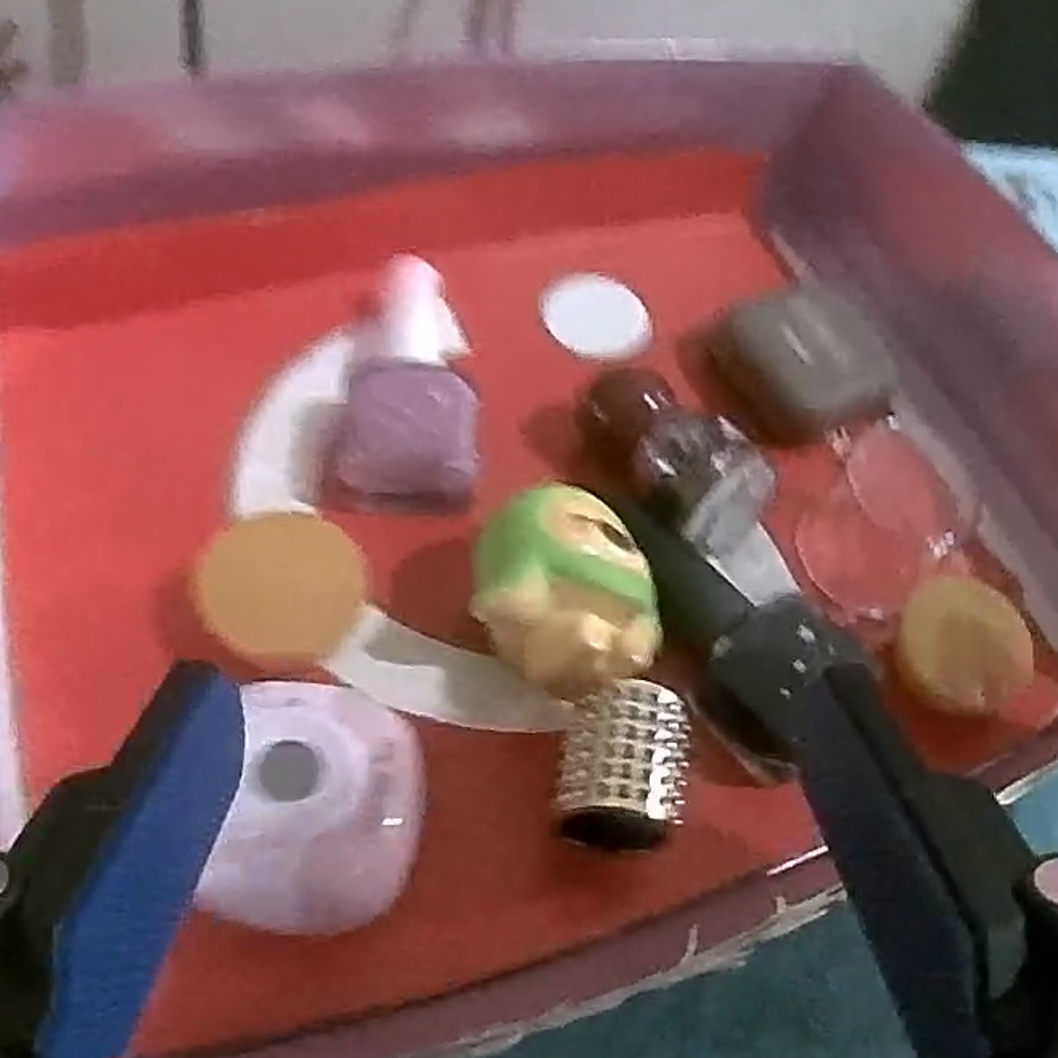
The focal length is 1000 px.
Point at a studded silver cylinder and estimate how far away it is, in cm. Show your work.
Position in the image: (624, 766)
Endpoints: (559, 755), (688, 774)
Size in the image = √((688 - 559)² + (774 - 755)²) = 130 px
True size ≈ 2.6 cm
Depth = focal length · true size / size in the image = 1000 · 2.6 / 130 = 20.0 cm
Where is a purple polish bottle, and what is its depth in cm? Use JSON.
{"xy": [407, 428], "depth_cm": 24.0}
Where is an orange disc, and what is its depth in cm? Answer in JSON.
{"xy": [278, 584], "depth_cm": 20.9}
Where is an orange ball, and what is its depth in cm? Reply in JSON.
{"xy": [967, 645], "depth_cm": 22.0}
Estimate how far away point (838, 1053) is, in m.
0.170
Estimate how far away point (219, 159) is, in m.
0.265
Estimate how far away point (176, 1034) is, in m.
0.154
